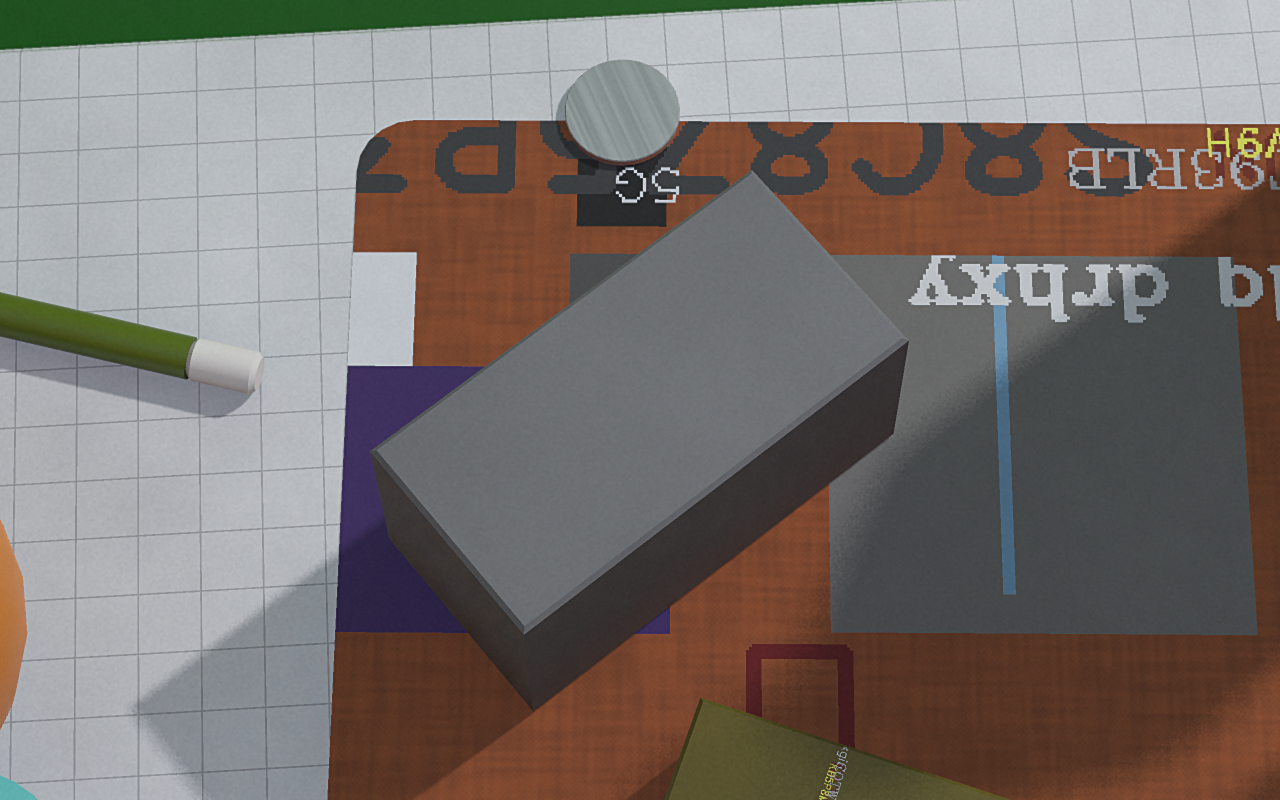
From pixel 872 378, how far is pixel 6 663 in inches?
6.35

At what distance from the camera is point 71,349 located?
64.7cm

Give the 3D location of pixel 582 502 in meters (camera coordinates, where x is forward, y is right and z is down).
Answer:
(0.590, -0.010, 0.018)

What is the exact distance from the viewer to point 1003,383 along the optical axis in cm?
64.8

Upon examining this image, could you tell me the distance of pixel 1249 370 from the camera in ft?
2.13

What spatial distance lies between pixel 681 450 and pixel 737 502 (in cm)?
2.0

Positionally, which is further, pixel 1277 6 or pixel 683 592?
pixel 1277 6

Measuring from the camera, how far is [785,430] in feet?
1.95

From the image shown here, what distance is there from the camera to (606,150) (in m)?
0.67

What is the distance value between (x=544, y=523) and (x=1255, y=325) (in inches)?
6.10

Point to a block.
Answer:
(641, 438)

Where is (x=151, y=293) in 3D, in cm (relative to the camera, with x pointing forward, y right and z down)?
(65.7, -9.6, -2.1)

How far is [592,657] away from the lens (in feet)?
2.04

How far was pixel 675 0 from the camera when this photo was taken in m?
1.17

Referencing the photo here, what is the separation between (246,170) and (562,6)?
514 mm

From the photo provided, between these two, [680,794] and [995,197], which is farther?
[995,197]

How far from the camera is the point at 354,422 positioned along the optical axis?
2.119 ft
